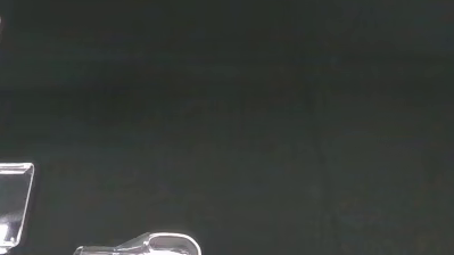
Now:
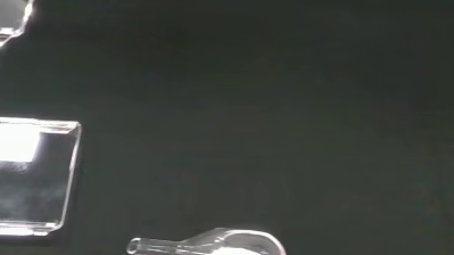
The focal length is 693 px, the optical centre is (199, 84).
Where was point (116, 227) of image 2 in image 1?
[64, 242]
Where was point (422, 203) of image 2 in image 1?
[314, 209]
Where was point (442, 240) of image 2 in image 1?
[329, 237]
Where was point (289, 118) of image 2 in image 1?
[208, 151]
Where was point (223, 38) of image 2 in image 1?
[155, 92]
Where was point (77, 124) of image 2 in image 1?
[31, 165]
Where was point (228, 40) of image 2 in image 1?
[158, 93]
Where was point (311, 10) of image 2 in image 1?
[227, 67]
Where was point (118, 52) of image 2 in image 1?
[67, 107]
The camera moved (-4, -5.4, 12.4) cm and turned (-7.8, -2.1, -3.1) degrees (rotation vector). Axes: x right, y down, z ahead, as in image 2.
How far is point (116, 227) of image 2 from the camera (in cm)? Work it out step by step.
Match in image 1: (64, 242)
Lens distortion: small
Without the rotation = (64, 242) rotated by (7.8, 2.1, 3.1) degrees = (87, 138)
Shift in y = 138 - 227 = -89 px
Pixels from centre = 138 - 84 = 54 px
Depth = (focal length * move down - pixels from centre * move ahead) / shift = (693 * (-5.4) - 54 * 12.4) / (-89) = (-3742.2 - 669.6) / (-89) = -4411.8 / (-89) = 49.6 cm
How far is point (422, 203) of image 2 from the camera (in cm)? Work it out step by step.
Match in image 1: (314, 209)
Lens distortion: small
Without the rotation = (314, 209) rotated by (7.8, 2.1, 3.1) degrees = (334, 121)
Shift in x = 334 - 422 = -88 px
Pixels from centre = 334 - 199 = 135 px
Depth = (focal length * move right - pixels from centre * move ahead) / shift = (693 * (-4) - 135 * 12.4) / (-88) = (-2772 - 1674) / (-88) = -4446 / (-88) = 50.5 cm
